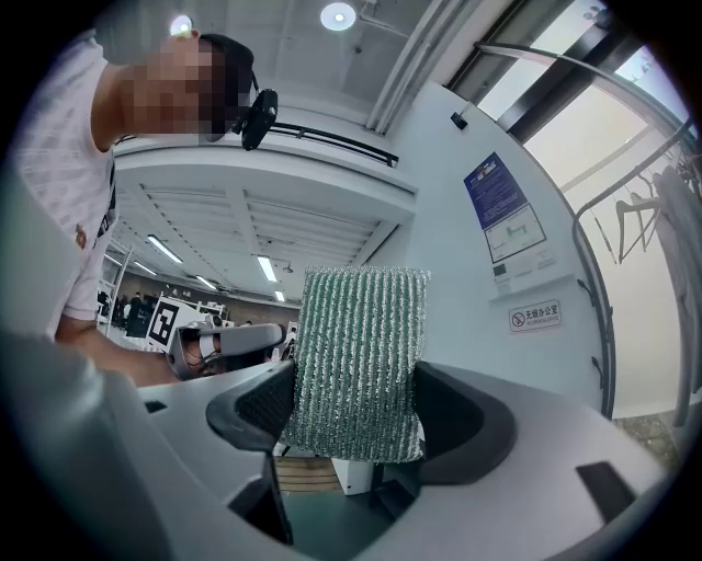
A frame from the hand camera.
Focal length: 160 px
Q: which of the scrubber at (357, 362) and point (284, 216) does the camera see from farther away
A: Point (284, 216).
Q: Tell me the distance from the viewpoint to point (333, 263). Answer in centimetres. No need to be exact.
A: 322 cm.
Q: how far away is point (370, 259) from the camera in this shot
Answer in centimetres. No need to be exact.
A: 267 cm.
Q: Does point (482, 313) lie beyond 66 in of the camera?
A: No.
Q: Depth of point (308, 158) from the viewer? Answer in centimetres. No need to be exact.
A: 137 cm.
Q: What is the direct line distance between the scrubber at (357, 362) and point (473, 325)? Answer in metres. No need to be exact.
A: 1.01 m.
